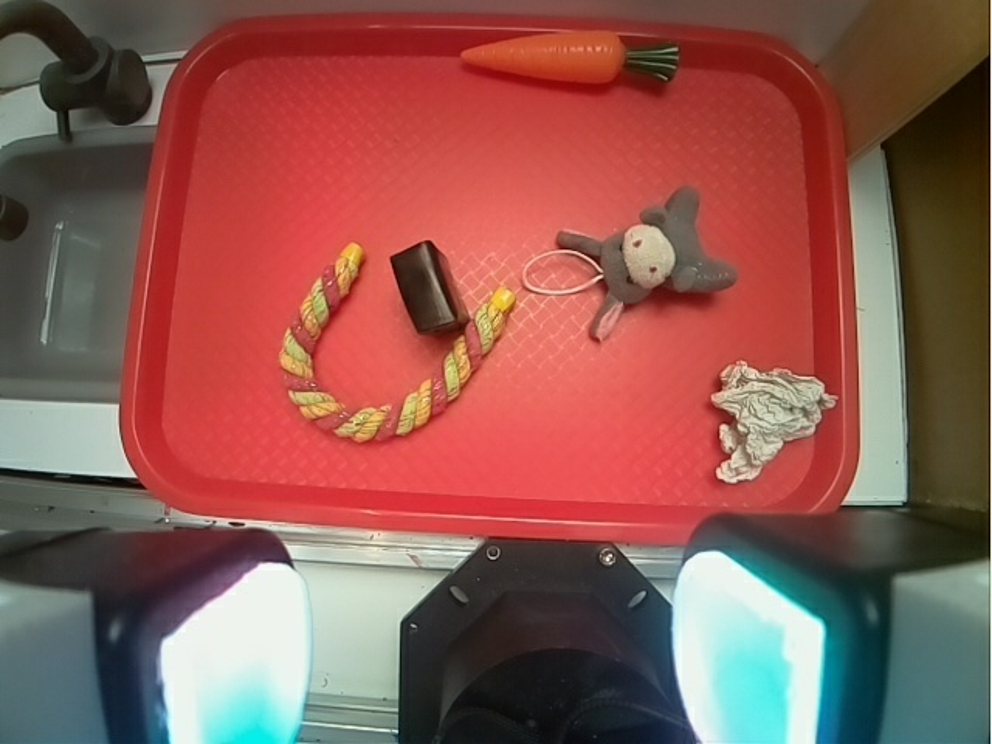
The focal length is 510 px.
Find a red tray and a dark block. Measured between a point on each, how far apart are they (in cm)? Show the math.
Red tray: pixel (467, 495), depth ~ 27.6 cm
Dark block: pixel (428, 287), depth ~ 25.3 cm
Gap in the image plane ~ 10.9 cm
Depth gap = 27.6 - 25.3 = 2.3 cm
Total distance = sqrt(gap in the image plane**2 + depth gap**2) = sqrt(10.9**2 + 2.3**2) = 11.1 cm
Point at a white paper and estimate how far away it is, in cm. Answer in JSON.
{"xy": [764, 411], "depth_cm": 25.7}
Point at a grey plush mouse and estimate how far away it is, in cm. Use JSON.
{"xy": [653, 258], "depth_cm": 25.2}
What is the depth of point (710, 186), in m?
0.289
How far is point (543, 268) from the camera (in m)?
0.287
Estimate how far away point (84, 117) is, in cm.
31.5
